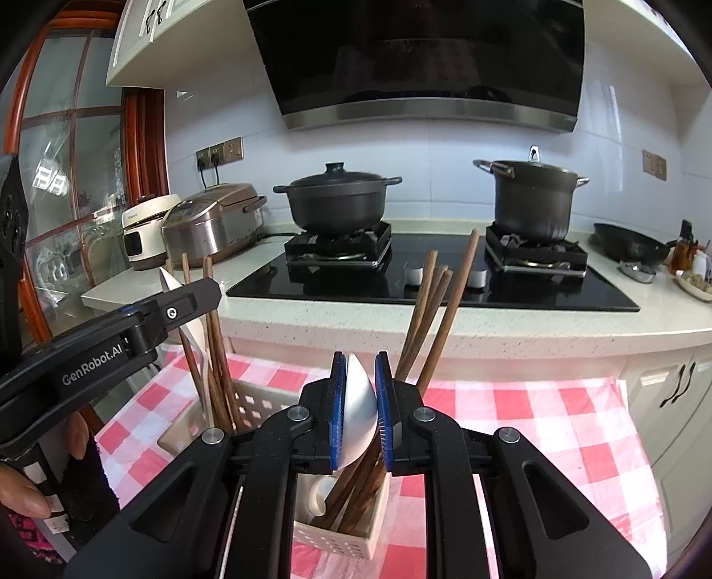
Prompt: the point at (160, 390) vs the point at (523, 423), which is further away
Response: The point at (160, 390).

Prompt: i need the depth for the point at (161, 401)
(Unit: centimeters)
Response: 35.1 centimetres.

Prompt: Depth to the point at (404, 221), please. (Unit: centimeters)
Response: 85.7 centimetres.

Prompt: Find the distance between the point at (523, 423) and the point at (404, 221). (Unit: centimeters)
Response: 70.5 centimetres.

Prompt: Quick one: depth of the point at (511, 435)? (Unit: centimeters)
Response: 6.0 centimetres.

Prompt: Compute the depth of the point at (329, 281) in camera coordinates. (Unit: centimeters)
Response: 50.8 centimetres.

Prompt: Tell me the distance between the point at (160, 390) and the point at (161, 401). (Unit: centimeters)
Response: 3.3 centimetres.

